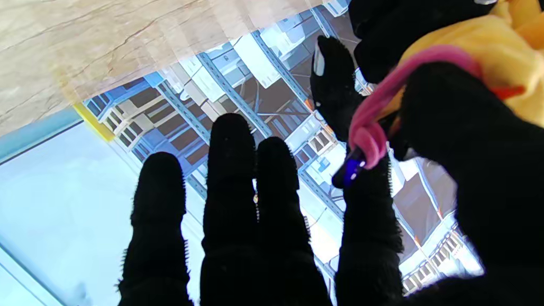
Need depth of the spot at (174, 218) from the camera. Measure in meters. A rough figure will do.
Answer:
0.12 meters
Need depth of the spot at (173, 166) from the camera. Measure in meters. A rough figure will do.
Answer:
0.13 meters
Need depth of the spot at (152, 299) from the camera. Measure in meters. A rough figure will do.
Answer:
0.09 meters
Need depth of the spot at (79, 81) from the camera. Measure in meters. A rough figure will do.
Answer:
0.34 meters
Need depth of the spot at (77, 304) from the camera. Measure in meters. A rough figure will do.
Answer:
0.36 meters
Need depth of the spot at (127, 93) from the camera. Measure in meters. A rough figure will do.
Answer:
0.45 meters
